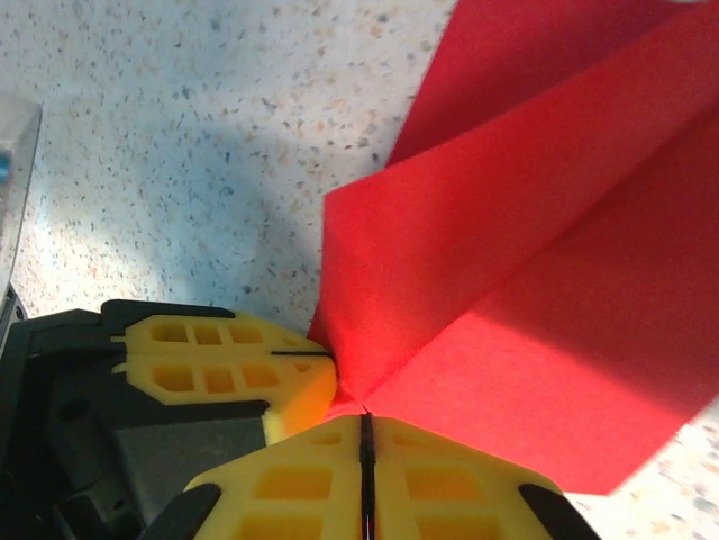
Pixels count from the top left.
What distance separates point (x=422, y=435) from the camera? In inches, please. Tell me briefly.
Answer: 3.1 in.
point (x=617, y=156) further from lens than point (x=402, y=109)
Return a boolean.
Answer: false
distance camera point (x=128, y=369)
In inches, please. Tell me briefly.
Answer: 4.4 in or so.
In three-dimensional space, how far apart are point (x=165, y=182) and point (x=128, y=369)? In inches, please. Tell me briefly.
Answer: Around 3.6 in, point to point.
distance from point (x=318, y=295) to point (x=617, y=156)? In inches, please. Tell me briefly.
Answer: It's about 3.7 in.
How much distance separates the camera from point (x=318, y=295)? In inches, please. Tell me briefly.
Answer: About 5.8 in.
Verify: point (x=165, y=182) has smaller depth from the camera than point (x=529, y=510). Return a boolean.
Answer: false
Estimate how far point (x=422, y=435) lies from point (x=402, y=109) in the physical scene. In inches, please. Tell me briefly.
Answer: Around 3.3 in, point to point.
